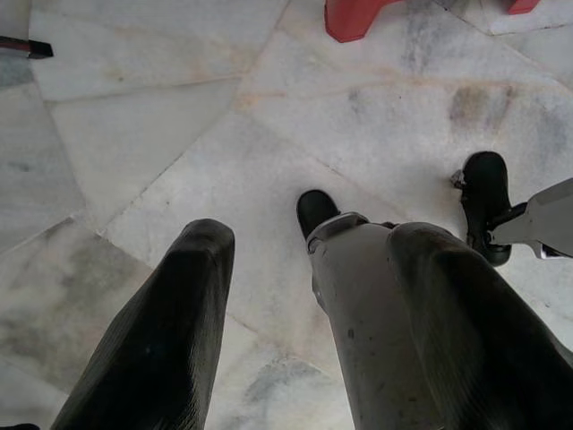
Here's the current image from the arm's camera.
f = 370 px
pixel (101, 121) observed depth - 61.2 cm
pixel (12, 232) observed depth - 63.6 cm
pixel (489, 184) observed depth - 59.2 cm
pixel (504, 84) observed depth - 60.2 cm
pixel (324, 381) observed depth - 65.7 cm
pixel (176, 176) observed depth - 62.0 cm
